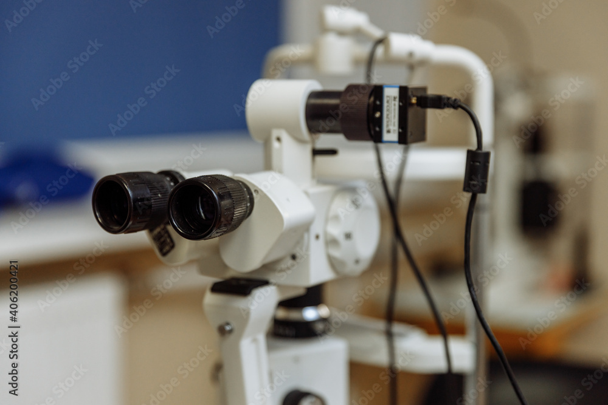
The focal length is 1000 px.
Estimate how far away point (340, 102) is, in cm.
67.1
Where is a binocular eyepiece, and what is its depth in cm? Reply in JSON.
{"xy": [171, 203], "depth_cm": 60.7}
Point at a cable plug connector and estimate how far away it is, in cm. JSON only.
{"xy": [476, 172], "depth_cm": 65.7}
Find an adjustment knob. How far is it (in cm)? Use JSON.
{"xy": [352, 231], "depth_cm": 71.2}
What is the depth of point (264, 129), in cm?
71.2
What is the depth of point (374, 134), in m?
0.669
